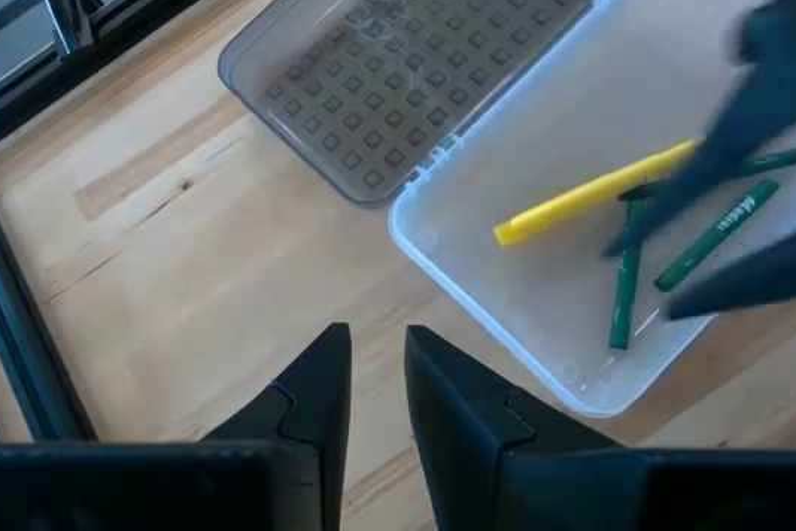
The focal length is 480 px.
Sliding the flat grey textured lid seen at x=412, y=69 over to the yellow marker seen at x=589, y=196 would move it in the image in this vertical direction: down.
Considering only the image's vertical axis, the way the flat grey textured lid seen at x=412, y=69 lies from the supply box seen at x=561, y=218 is up.
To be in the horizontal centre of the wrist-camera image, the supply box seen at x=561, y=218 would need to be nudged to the left.
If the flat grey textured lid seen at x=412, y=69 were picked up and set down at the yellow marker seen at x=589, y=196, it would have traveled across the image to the right.
